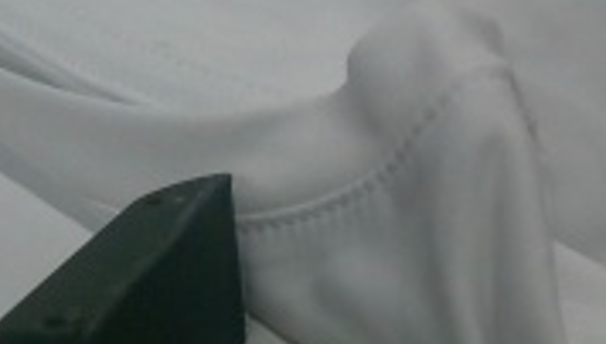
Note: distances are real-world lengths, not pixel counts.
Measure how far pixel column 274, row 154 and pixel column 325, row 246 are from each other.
My estimate is 1.4 cm.

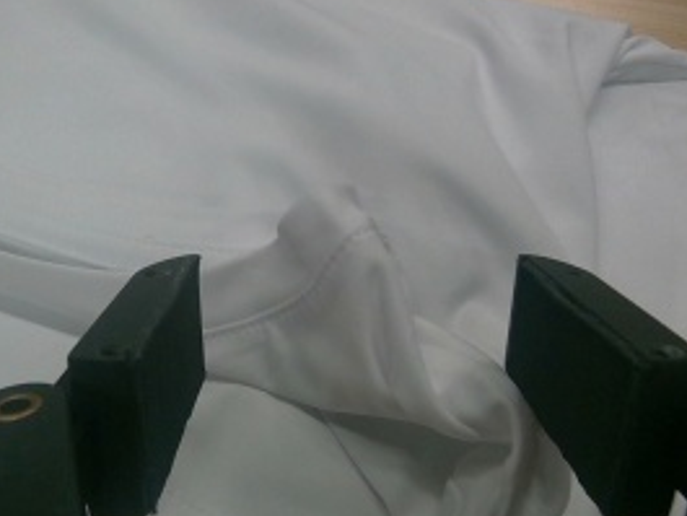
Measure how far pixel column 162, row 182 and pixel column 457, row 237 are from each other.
My estimate is 8.2 cm.

